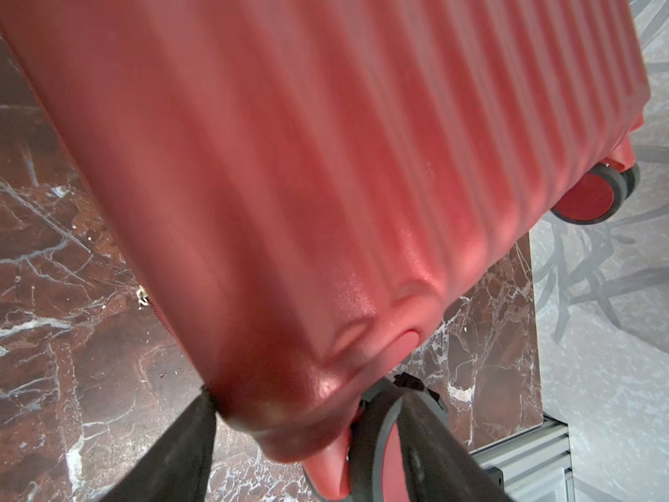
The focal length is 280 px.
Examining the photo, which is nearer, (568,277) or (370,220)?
(370,220)

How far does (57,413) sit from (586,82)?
0.464 m

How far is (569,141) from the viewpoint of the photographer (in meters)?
0.178

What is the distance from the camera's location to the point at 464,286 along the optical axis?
0.134 m

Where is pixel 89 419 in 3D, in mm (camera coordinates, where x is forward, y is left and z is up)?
(236, 224, -145)

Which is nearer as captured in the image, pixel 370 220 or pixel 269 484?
pixel 370 220

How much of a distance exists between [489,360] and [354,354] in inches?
20.11

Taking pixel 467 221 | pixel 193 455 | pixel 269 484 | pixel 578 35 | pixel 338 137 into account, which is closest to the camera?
pixel 193 455

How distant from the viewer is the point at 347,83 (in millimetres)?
101

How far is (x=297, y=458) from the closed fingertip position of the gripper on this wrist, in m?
0.020

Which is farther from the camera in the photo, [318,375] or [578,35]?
[578,35]

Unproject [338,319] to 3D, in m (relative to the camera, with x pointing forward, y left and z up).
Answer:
(0.093, -0.001, -0.021)

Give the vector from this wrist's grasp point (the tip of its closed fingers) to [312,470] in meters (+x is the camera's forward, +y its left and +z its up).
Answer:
(0.033, 0.001, -0.044)

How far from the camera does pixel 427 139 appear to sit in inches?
4.75

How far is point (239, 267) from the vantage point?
0.082m

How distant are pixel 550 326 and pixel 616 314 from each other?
10.6 cm

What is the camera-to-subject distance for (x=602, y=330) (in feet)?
1.864

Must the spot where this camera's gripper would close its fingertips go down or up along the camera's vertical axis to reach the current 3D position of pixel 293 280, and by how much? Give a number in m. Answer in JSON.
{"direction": "up", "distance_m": 0.041}

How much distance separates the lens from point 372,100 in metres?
0.107

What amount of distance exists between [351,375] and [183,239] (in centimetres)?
6.7

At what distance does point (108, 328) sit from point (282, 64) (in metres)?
0.283

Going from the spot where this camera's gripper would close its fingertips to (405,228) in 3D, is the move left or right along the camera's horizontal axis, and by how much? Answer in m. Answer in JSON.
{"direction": "right", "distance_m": 0.036}

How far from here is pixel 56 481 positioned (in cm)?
22.2

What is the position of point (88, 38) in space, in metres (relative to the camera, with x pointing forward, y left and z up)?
(0.070, 0.067, 0.054)

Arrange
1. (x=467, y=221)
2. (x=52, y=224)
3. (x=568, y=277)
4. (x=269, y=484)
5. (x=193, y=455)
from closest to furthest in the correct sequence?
(x=193, y=455), (x=467, y=221), (x=52, y=224), (x=269, y=484), (x=568, y=277)

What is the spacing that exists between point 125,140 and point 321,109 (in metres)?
0.060

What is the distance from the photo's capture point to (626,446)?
54.1 cm
